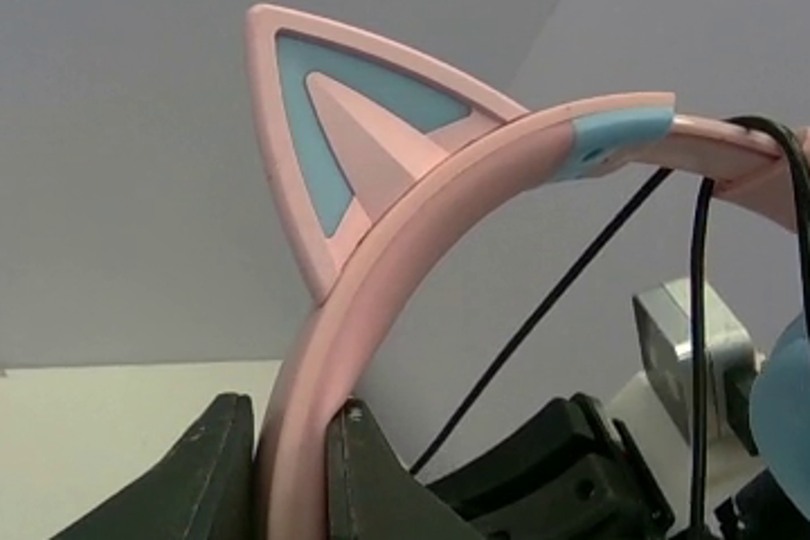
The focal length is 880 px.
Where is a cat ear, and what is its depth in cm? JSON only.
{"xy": [358, 113], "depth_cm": 14.6}
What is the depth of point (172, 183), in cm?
71.0
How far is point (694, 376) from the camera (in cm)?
26.5
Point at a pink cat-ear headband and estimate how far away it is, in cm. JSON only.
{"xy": [390, 149], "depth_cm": 14.4}
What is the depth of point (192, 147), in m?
0.70
